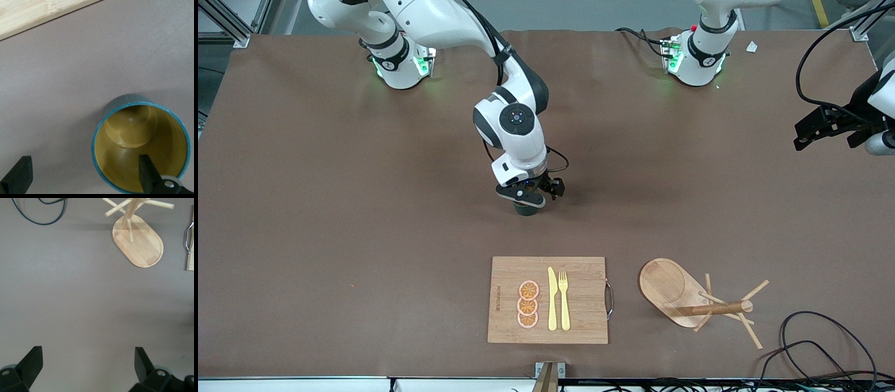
how far in front of the tool tip is the cup at pixel (x=141, y=150), along the approach
Give it in millimeters.
64

If I wanted my jaws lined up with the cup at pixel (x=141, y=150), how far would I slide sideways, in millimeters?
right by 67

